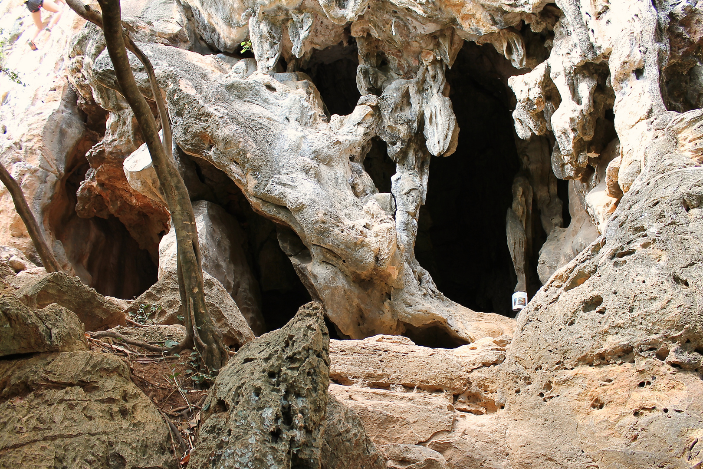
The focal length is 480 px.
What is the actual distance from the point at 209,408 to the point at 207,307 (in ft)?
4.56

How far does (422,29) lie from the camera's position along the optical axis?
7.34 meters

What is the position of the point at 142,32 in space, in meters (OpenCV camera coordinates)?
(-3.62, -3.50, 8.41)

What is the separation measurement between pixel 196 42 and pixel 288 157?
479 centimetres

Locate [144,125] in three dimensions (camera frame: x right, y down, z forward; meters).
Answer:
(-1.18, -0.62, 2.78)

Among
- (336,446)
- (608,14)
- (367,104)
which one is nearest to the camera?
(336,446)

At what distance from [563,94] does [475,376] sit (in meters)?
3.74

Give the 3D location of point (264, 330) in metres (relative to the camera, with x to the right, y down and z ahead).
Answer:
(-1.38, 1.53, 7.74)

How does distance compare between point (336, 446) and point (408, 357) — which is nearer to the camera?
point (336, 446)

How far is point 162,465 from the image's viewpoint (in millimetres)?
1999

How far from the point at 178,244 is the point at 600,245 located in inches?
116

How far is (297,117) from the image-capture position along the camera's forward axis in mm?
7035

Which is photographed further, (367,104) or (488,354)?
(367,104)

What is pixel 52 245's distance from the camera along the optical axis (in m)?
8.20

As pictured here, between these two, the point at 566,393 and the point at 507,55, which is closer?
the point at 566,393

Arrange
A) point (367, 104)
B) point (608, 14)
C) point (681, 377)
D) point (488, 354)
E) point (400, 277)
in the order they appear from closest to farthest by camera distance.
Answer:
point (681, 377) < point (488, 354) < point (608, 14) < point (400, 277) < point (367, 104)

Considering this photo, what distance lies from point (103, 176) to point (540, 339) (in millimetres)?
7855

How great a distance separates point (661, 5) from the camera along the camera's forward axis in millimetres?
5156

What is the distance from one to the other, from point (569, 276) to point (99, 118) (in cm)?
915

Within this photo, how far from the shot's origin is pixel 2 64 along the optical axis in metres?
10.0

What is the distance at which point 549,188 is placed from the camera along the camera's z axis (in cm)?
873

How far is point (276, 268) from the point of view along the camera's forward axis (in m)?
8.59

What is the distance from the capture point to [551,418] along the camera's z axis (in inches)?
120
